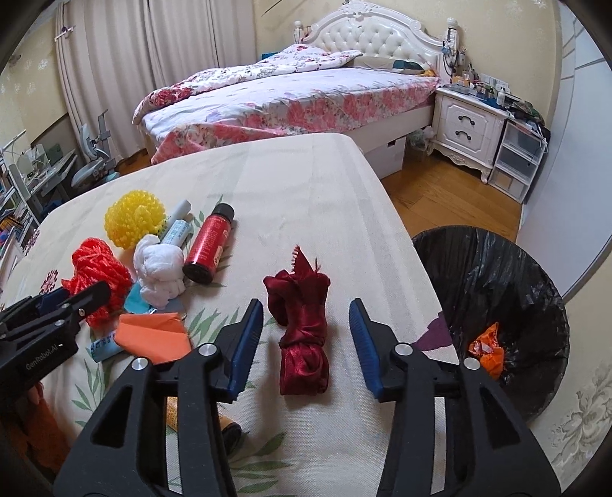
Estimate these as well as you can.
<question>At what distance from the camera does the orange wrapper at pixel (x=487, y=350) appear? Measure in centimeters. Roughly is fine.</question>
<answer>21 centimeters</answer>
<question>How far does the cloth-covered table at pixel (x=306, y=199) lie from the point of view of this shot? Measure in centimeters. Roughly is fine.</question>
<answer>21 centimeters</answer>
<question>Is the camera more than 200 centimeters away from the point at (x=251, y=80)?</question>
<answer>no</answer>
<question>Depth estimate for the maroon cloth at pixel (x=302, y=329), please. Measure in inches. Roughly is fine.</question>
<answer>4 inches</answer>
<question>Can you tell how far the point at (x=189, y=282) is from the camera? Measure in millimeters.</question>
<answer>161 millimeters</answer>
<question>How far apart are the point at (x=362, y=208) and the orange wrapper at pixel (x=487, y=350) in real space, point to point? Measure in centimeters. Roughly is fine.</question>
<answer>25 centimeters</answer>
